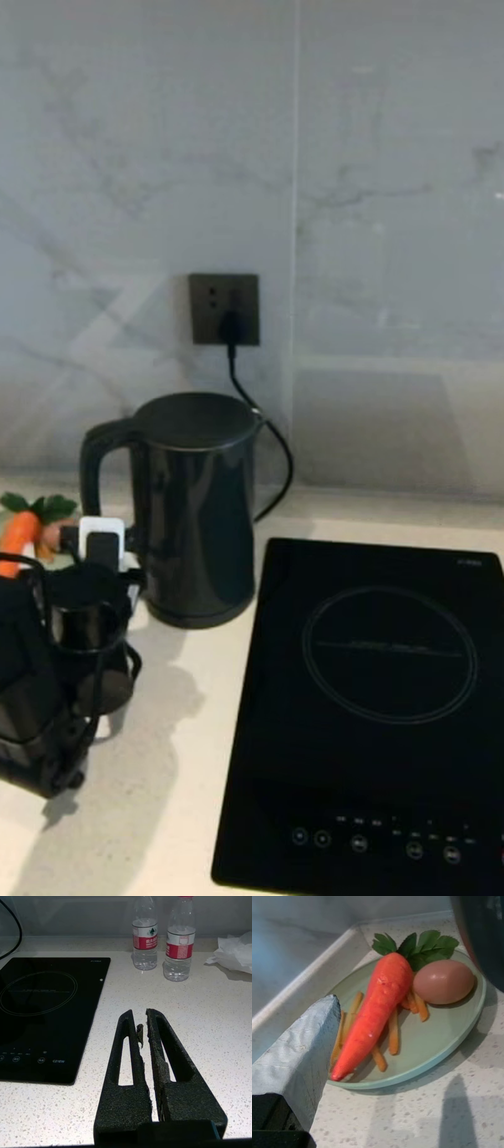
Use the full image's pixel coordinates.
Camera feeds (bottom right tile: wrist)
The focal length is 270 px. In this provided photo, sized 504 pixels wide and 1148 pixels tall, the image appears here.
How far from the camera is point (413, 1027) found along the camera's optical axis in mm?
276

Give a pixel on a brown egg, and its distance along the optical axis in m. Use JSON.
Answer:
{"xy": [443, 981], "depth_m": 0.258}

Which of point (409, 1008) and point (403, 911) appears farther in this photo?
point (403, 911)

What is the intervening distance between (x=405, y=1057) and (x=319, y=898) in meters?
0.283

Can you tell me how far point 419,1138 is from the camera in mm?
186

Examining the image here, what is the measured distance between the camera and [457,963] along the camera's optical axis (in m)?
0.263

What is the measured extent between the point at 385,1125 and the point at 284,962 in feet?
0.872

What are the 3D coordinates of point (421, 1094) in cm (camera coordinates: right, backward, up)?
(3.5, -20.9, -5.6)

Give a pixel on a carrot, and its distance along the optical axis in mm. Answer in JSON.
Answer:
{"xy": [378, 1005], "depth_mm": 268}

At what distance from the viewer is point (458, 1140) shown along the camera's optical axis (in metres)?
0.171

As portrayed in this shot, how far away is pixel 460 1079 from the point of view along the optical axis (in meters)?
0.201

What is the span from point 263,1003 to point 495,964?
1.119ft

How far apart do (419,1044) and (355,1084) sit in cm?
7.1

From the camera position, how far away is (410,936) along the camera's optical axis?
0.305 meters

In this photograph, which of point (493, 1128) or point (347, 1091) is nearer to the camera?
point (493, 1128)

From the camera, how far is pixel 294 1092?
0.091 meters

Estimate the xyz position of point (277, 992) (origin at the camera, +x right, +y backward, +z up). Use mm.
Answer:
(-128, -377, 38)

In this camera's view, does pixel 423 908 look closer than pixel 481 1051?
No

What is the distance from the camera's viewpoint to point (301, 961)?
1.308 feet
